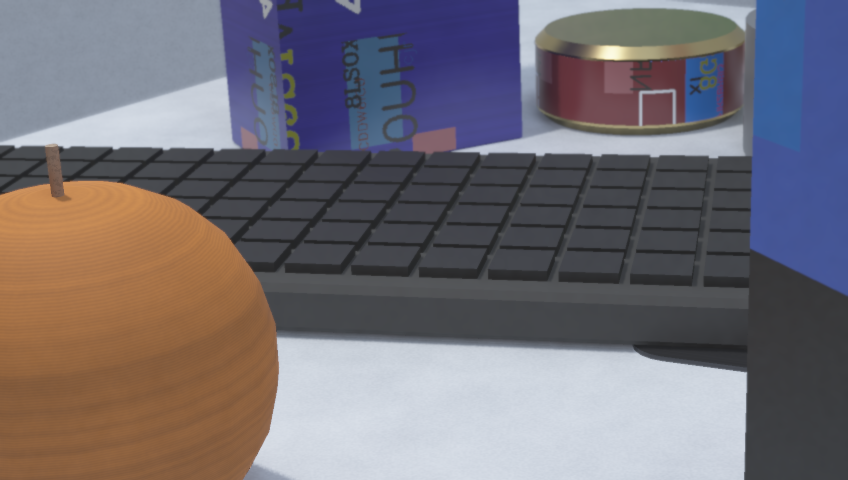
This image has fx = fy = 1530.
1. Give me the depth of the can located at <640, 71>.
About 23.0 inches
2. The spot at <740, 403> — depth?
About 14.5 inches
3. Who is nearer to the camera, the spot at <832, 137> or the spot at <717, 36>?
The spot at <832, 137>
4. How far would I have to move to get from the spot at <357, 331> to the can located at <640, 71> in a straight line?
About 8.4 inches
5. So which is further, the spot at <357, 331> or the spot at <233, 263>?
The spot at <357, 331>
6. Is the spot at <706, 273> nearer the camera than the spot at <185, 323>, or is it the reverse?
The spot at <185, 323>
